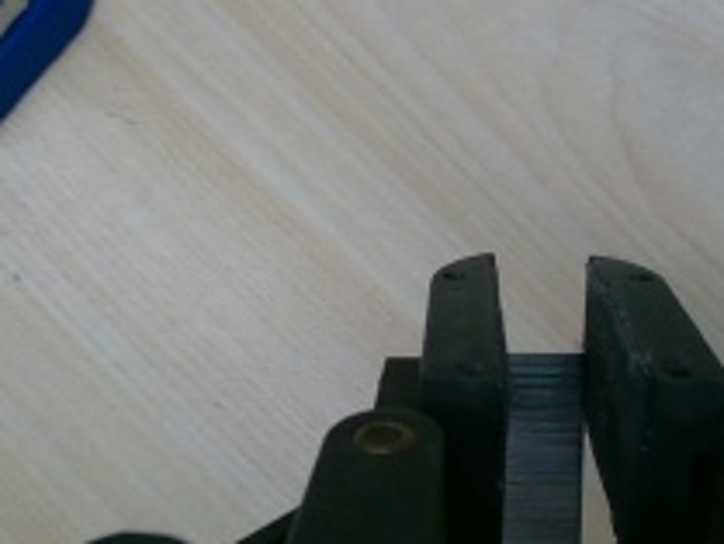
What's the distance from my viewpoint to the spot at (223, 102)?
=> ~16.5 centimetres
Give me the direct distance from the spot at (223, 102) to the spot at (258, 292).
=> ~4.1 centimetres
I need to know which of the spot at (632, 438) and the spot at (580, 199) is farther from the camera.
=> the spot at (580, 199)
